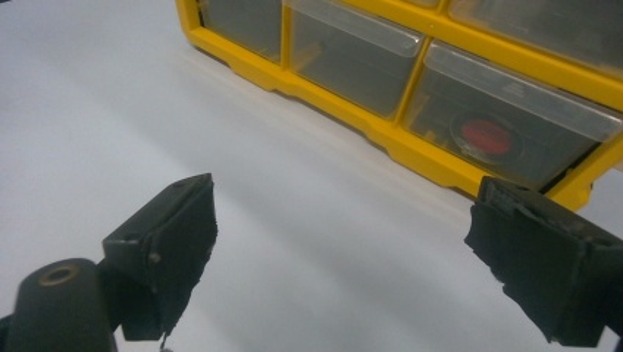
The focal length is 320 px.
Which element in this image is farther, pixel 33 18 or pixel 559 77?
pixel 33 18

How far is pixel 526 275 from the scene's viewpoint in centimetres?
7.4

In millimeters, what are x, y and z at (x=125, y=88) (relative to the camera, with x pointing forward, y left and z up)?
(312, 182, 85)

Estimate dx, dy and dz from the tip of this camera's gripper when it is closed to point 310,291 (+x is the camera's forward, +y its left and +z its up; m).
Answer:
(0.094, 0.009, -0.068)

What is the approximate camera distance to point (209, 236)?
0.086m

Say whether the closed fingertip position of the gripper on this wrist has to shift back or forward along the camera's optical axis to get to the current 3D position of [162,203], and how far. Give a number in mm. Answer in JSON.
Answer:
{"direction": "back", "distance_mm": 38}

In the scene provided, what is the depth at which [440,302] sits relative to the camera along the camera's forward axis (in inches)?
8.20

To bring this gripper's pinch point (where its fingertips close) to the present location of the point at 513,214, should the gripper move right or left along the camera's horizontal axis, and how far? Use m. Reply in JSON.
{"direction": "right", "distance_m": 0.041}

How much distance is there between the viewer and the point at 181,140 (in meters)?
0.276

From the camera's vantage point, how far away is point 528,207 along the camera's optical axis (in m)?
0.074

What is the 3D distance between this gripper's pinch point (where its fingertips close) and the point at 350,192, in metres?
0.147

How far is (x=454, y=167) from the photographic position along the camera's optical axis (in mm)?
249

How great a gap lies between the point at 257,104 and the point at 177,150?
90 millimetres

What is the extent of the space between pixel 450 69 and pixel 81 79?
1.104ft

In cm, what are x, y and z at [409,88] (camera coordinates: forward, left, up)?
(23.9, -7.4, 6.5)

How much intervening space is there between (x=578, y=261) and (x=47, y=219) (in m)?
0.284

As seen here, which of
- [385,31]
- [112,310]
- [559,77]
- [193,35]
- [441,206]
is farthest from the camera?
[193,35]

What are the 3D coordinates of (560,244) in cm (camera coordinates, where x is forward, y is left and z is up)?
(6.5, -5.2, -1.4)

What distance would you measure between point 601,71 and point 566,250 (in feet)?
0.529

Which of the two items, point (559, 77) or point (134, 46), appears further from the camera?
point (134, 46)

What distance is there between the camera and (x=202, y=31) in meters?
0.342

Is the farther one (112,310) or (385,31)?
(385,31)

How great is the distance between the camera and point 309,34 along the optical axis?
26.8 cm

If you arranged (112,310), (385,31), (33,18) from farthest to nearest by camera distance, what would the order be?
(33,18) → (385,31) → (112,310)

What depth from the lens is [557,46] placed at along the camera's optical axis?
0.173 m

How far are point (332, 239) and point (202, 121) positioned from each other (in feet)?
0.535

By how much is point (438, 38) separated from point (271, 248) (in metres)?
0.177
